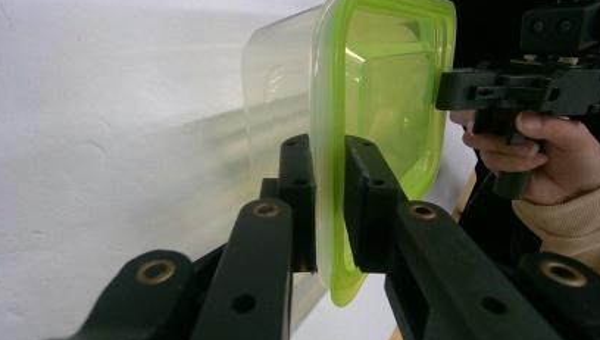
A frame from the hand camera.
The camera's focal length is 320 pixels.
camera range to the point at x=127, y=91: 5.1 inches
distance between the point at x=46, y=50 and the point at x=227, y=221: 3.6 inches
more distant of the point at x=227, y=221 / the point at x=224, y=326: the point at x=227, y=221
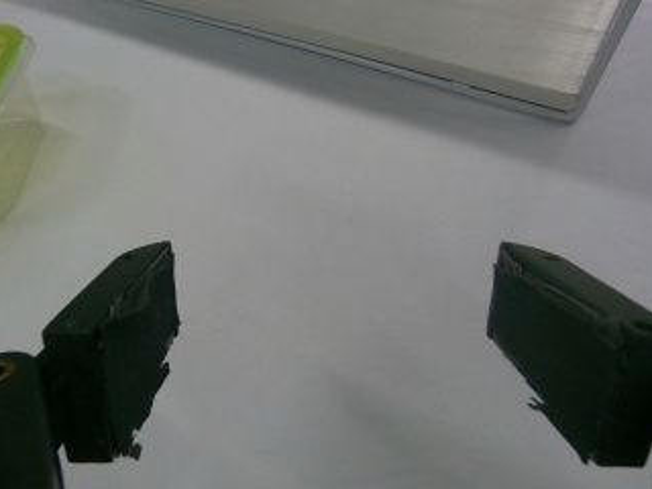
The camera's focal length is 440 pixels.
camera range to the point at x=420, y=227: 7.7 inches
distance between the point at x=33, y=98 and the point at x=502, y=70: 10.9 inches
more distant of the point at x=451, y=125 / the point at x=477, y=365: the point at x=451, y=125
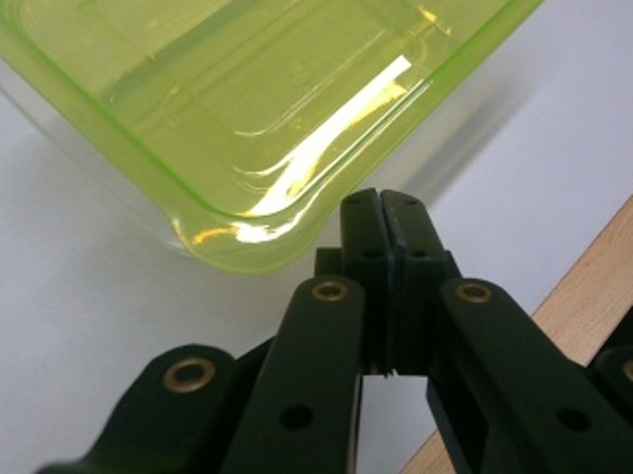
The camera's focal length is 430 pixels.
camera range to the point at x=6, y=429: 4.8 inches
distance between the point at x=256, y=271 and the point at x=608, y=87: 6.7 inches
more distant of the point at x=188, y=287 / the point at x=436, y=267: the point at x=188, y=287
